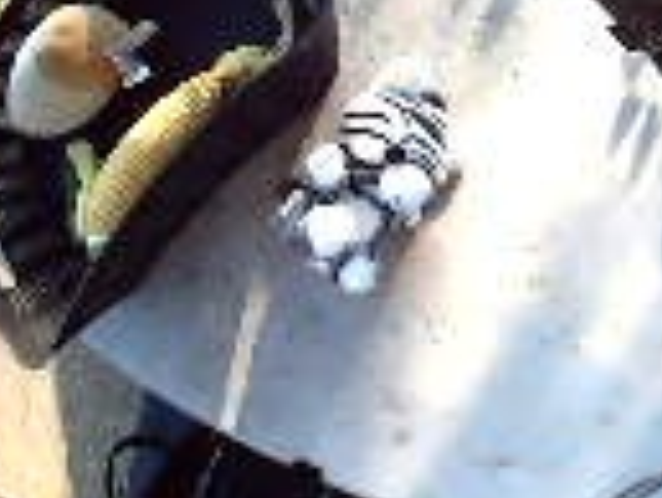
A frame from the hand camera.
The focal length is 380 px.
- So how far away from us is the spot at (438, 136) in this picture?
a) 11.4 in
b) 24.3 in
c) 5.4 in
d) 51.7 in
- a)
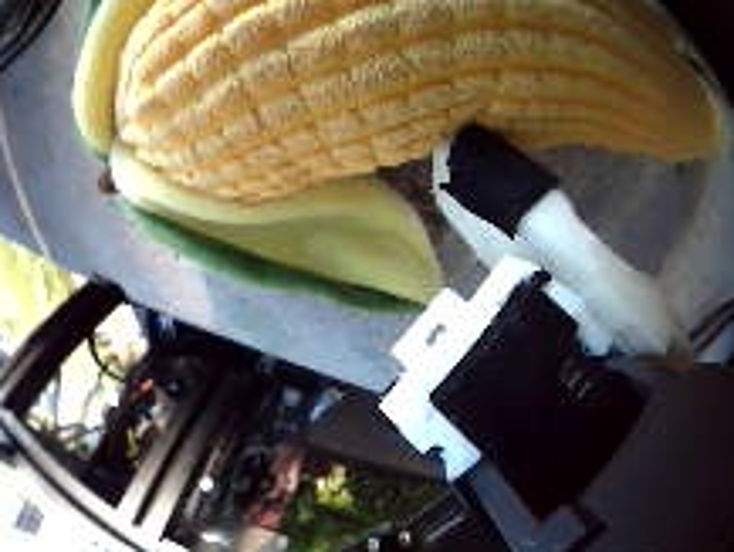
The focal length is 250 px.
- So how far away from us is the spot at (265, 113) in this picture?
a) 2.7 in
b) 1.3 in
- b)
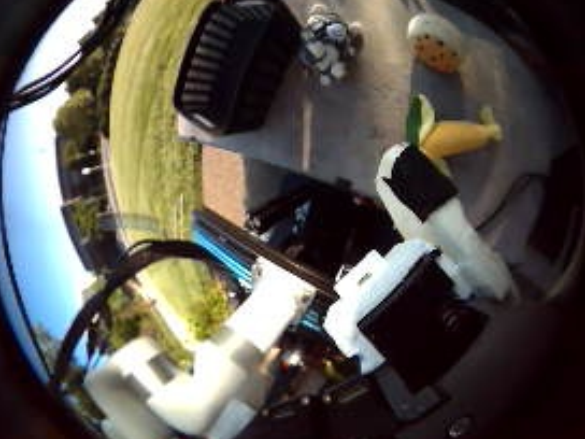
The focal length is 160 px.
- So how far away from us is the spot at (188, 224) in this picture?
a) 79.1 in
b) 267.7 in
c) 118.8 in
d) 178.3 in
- a)
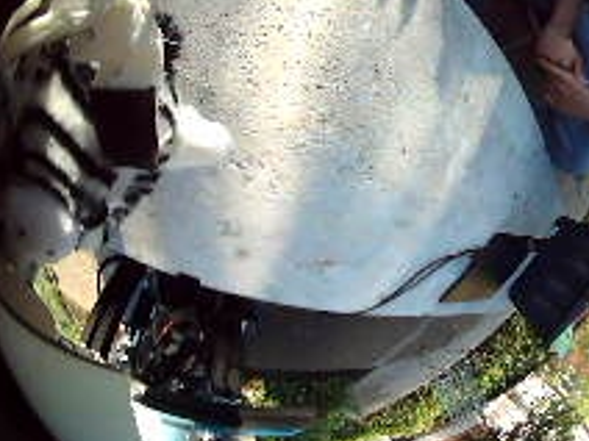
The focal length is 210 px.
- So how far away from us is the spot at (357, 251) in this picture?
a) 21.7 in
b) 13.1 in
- b)
